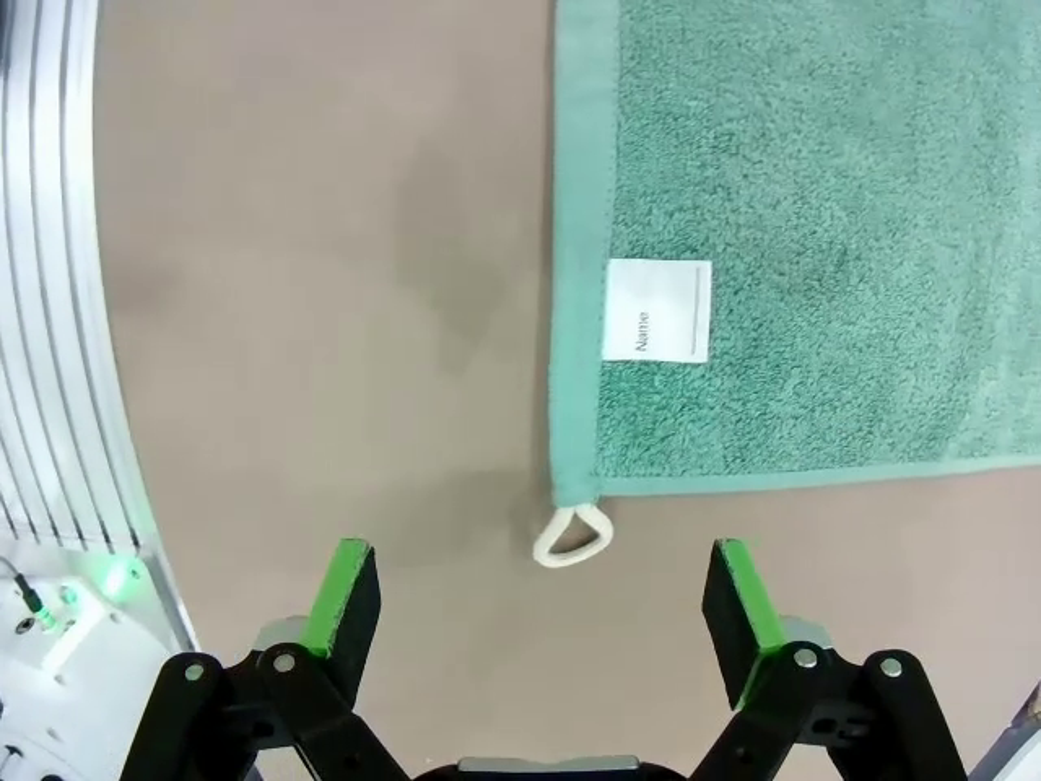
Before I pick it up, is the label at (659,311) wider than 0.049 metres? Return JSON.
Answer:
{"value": false}
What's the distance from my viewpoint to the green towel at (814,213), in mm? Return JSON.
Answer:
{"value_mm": 168}
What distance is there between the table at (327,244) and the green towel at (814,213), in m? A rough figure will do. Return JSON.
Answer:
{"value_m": 0.15}
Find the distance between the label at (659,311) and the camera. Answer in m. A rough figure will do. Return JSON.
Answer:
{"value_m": 0.18}
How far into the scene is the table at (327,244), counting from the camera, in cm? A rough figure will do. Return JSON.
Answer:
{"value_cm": 17}
